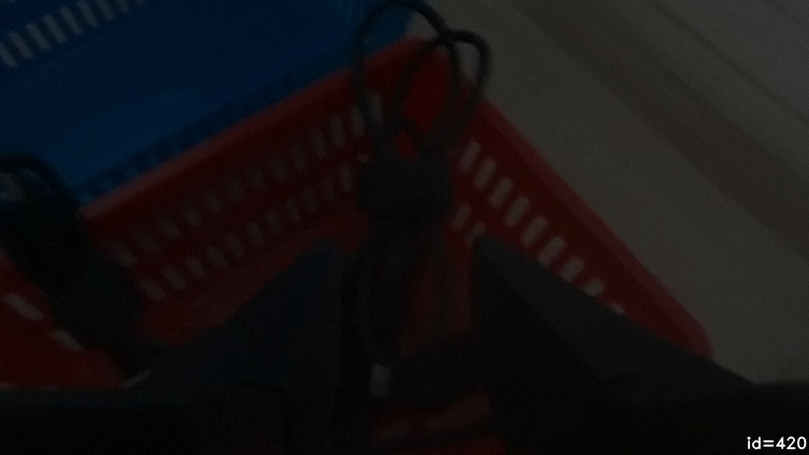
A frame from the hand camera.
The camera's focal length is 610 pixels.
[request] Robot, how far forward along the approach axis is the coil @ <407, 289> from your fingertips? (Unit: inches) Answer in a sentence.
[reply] Looking down the gripper's axis, the fingertips are behind the coil @ <407, 289> by 1.3 inches.
